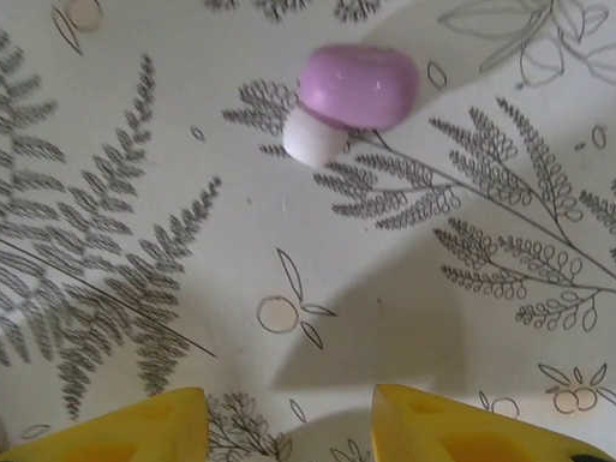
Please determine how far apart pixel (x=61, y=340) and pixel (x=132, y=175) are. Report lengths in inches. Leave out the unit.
1.5
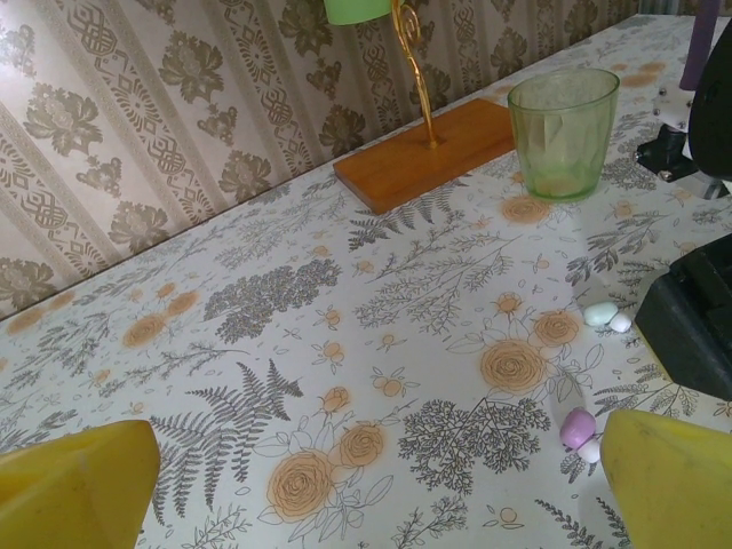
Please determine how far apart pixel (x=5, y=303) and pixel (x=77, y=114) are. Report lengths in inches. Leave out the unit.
9.4
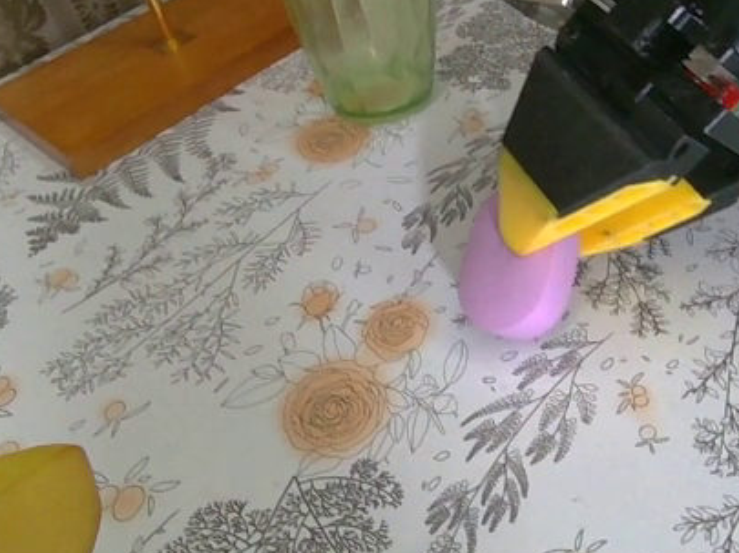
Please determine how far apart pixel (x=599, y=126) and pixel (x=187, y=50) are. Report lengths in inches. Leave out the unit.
13.0
